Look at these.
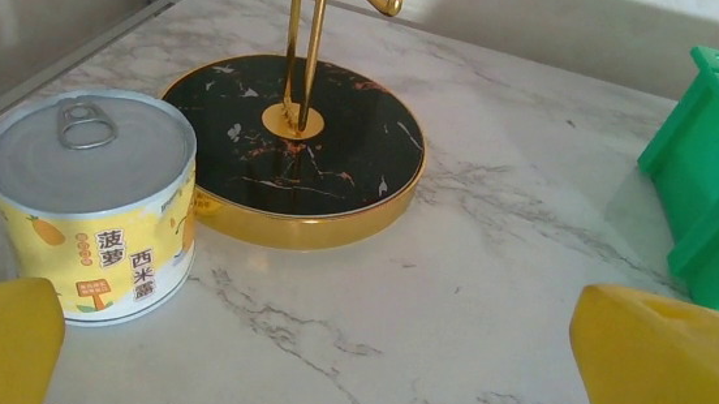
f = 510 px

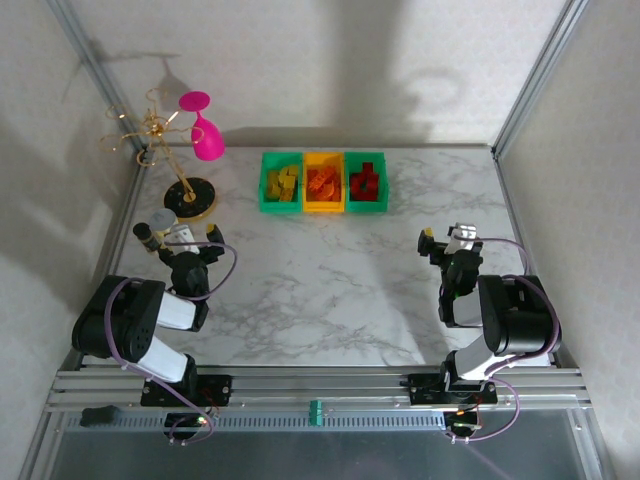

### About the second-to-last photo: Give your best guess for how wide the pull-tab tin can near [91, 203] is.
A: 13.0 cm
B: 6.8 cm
B

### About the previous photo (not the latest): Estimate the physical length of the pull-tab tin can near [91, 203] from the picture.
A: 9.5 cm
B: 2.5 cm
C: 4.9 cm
A

